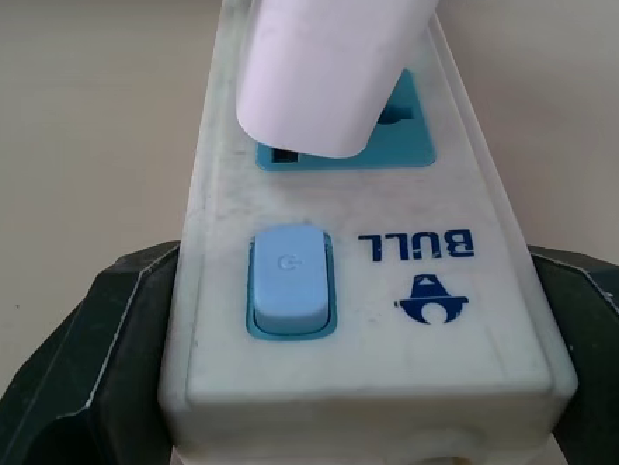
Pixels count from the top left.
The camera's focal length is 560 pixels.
In this image, the depth of the point at <362, 90> is roughly 8.8 centimeters.
From the lens, the point at <212, 372> is about 7.5 centimeters away.
Between the point at <459, 389> and the point at <390, 212>, the object deeper in the scene is the point at <390, 212>.
The camera is separated from the point at <357, 380> by 7.4 centimeters.
The point at <390, 212> lies at a distance from the point at <212, 372> of about 4.0 centimeters.
In this image, the depth of the point at <211, 441> is roughly 7.8 centimeters.
The distance between the lens and the point at <487, 280> is 8.4 centimeters.
